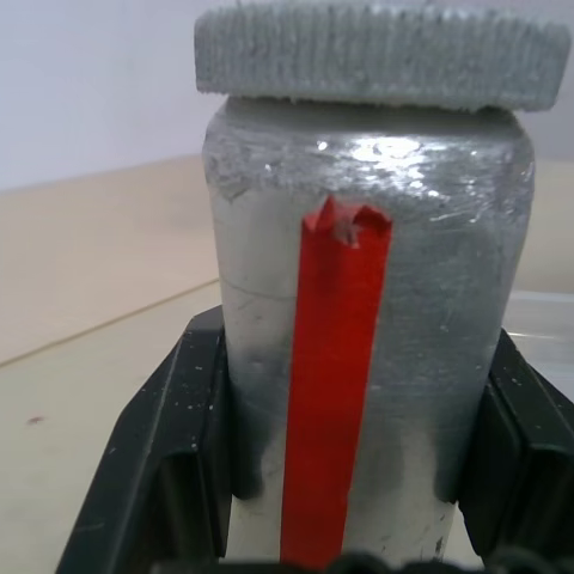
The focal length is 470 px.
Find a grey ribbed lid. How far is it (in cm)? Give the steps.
Pixel: (396, 54)
Endpoints: (195, 41), (564, 63)
Size in the image = √((564 − 195)² + (63 − 41)²) = 370 px
Real size ≈ 4.6 cm
Depth = focal length × real size / size in the image = 470 × 4.6 / 370 = 5.8 cm
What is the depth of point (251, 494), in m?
0.075
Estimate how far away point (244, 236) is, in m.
0.061
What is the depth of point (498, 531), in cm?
6.5
